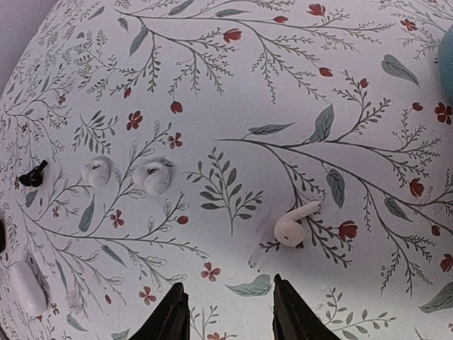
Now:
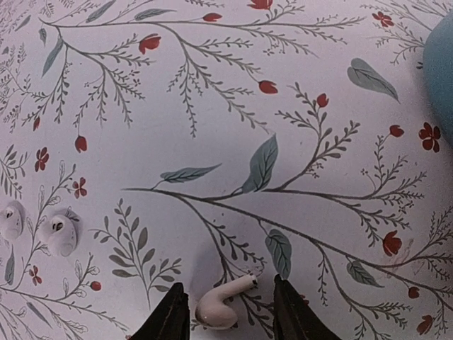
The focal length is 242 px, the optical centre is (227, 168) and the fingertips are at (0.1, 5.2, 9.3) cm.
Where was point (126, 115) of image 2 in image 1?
[218, 87]
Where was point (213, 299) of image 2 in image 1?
[288, 219]
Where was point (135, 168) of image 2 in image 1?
[227, 124]
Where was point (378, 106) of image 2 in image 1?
[404, 89]
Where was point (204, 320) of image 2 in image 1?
[279, 238]
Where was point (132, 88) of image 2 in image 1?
[221, 67]
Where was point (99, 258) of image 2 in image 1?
[190, 195]
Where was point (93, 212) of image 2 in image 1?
[187, 158]
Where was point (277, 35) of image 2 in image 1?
[331, 35]
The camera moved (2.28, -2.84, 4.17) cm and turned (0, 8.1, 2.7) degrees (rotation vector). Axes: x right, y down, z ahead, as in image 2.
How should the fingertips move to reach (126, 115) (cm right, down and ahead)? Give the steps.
Same point in image 1: (218, 87)
Lens distortion: too large to triangulate
Depth ≈ 12.3 cm
Right of the camera ≈ -5.6 cm
Down from the camera ≈ -2.9 cm
Offset = (right, down, depth) − fingertips = (-5.6, -2.9, 12.3) − (0.1, 5.2, 9.3) = (-5.7, -8.1, 3.0) cm
Between the fingers? no
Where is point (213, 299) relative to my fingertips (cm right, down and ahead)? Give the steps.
Same point in image 1: (288, 219)
Lens distortion: too large to triangulate
Depth ≈ 9.3 cm
Right of the camera ≈ -0.6 cm
Down from the camera ≈ 5.6 cm
Offset = (right, down, depth) − fingertips = (-0.6, 5.6, 9.3) − (0.1, 5.2, 9.3) = (-0.7, 0.4, 0.0) cm
Between the fingers? yes
